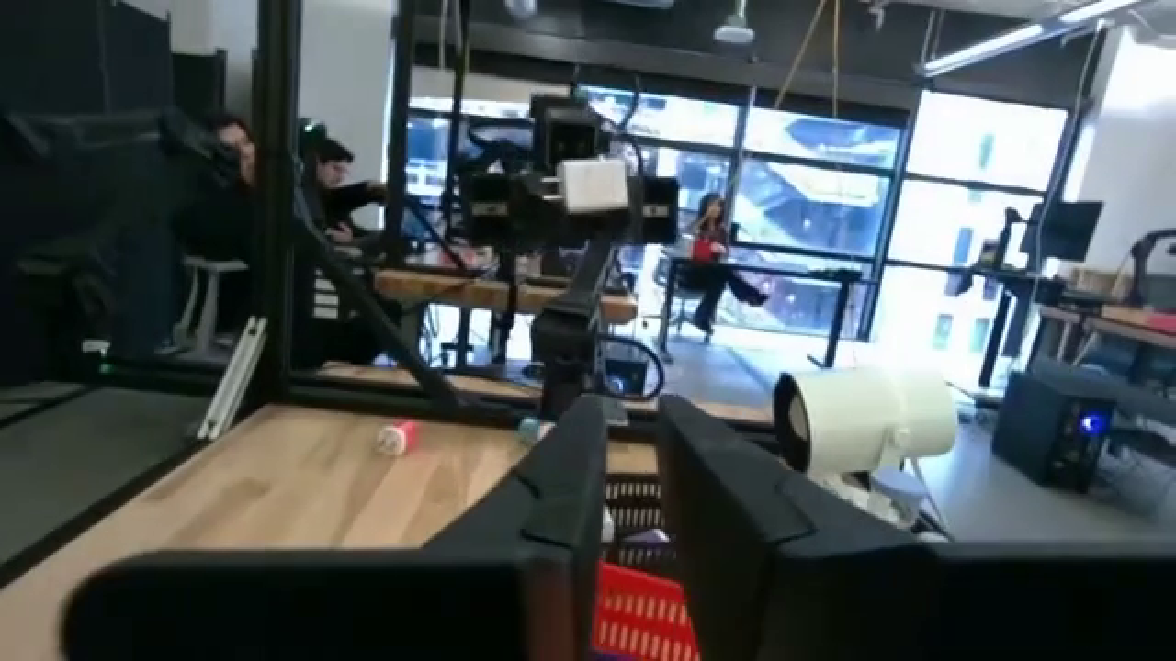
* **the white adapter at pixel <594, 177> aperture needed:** 5.1 centimeters
